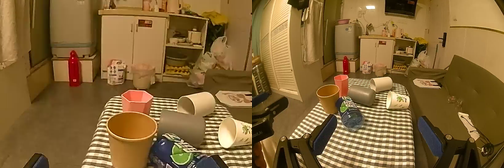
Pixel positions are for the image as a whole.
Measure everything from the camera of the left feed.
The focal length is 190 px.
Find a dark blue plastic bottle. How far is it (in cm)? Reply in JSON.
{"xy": [179, 165], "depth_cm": 28.2}
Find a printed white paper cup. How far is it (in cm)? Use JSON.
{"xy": [236, 132], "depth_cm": 36.1}
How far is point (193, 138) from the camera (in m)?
0.380
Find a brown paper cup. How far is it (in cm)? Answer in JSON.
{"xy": [131, 146], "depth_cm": 29.6}
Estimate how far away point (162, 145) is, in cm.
31.4
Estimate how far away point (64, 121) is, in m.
1.400
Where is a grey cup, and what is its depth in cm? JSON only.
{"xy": [182, 127], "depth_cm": 38.3}
